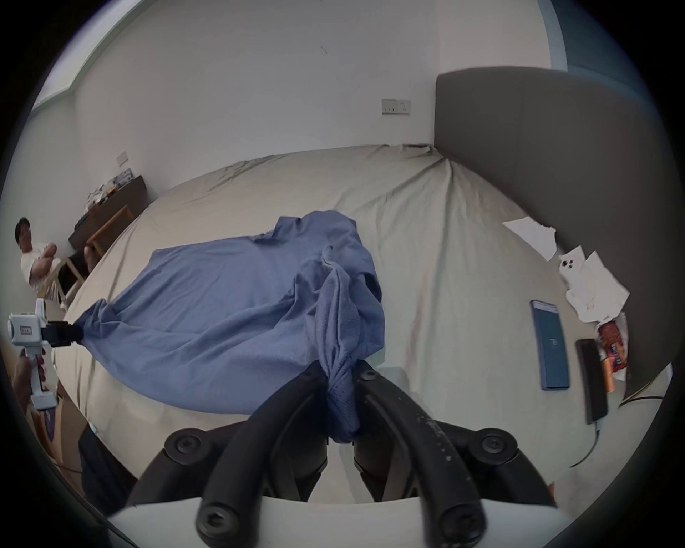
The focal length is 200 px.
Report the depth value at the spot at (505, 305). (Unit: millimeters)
264mm
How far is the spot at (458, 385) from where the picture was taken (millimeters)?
199mm
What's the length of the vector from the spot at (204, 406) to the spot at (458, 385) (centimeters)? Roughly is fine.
30cm
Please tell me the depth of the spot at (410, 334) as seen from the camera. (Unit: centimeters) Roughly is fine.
26cm
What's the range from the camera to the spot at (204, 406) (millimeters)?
164mm
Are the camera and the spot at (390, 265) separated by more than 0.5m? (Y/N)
N
